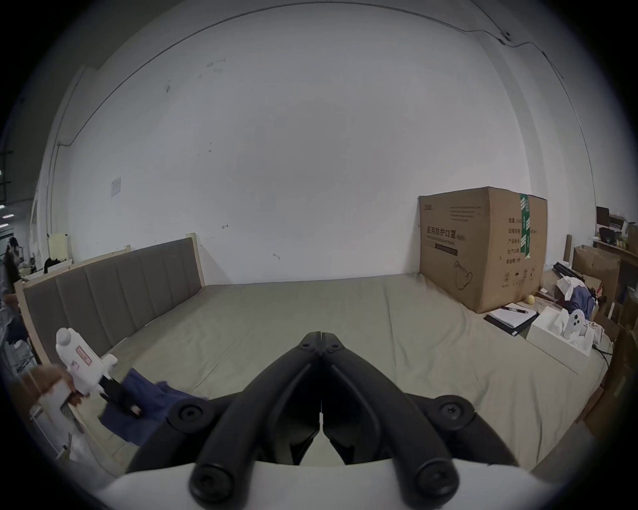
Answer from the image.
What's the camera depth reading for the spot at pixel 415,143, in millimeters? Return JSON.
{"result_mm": 985}
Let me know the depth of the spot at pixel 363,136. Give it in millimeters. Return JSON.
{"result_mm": 1002}
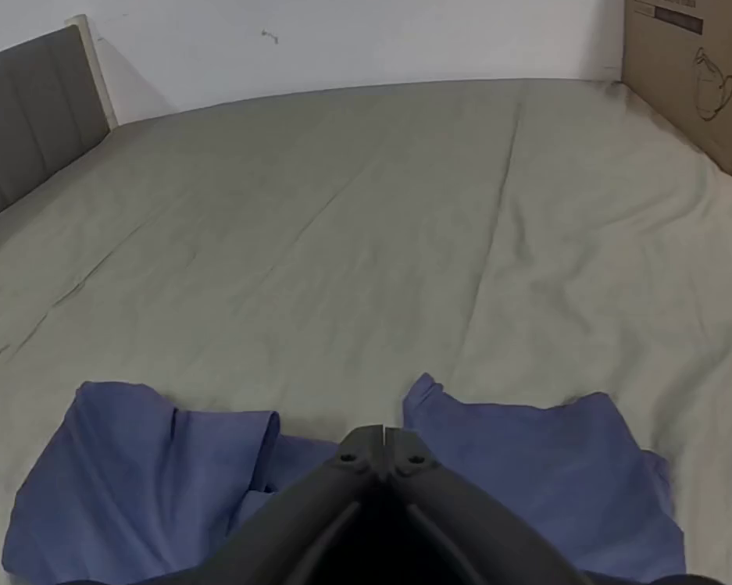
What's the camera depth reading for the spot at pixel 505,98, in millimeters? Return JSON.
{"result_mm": 861}
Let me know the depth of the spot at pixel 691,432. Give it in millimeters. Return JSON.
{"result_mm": 260}
